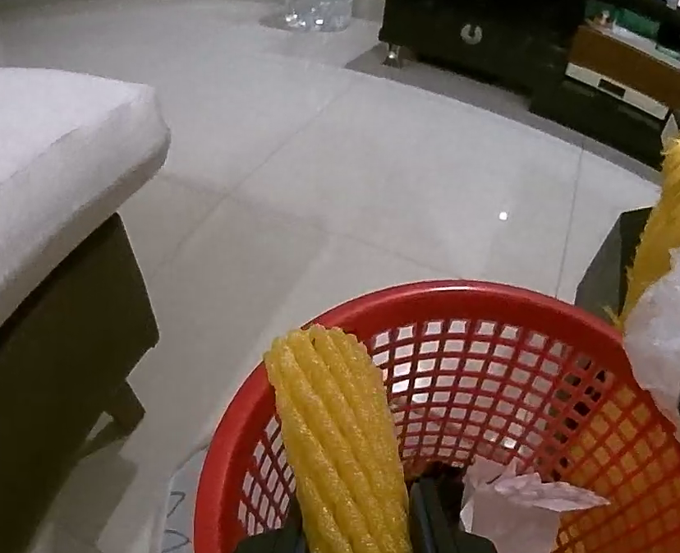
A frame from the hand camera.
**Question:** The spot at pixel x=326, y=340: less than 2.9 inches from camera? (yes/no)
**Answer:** No

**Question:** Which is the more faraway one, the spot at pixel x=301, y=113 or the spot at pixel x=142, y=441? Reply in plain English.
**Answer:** In terms of distance to the camera, between the spot at pixel x=301, y=113 and the spot at pixel x=142, y=441 the larger belongs to the spot at pixel x=301, y=113.

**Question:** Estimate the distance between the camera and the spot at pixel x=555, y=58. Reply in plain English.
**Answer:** The camera sees the spot at pixel x=555, y=58 at a depth of 45.8 inches.

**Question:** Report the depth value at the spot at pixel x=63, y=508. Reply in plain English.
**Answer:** In this image, the depth of the spot at pixel x=63, y=508 is roughly 19.7 inches.

